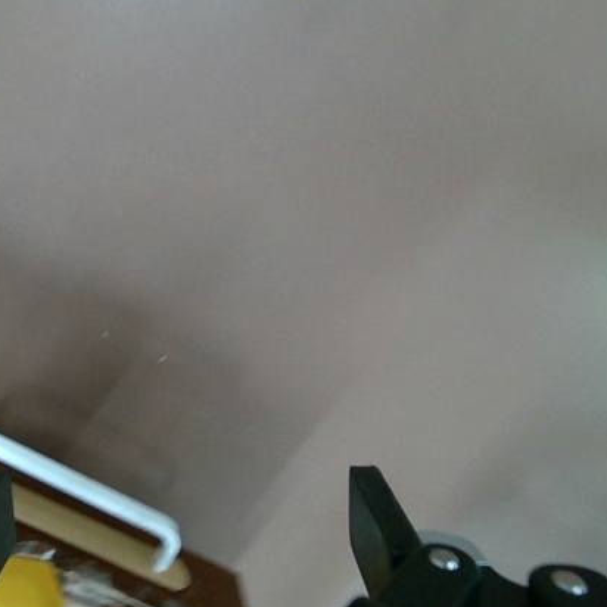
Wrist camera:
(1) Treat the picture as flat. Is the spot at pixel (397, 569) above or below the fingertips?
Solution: below
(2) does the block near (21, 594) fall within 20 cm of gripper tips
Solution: no
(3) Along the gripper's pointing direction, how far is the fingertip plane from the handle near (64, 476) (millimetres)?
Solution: 185 mm
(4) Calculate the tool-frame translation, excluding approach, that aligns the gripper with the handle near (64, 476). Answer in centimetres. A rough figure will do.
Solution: left by 9 cm, down by 9 cm
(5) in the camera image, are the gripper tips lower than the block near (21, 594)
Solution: no
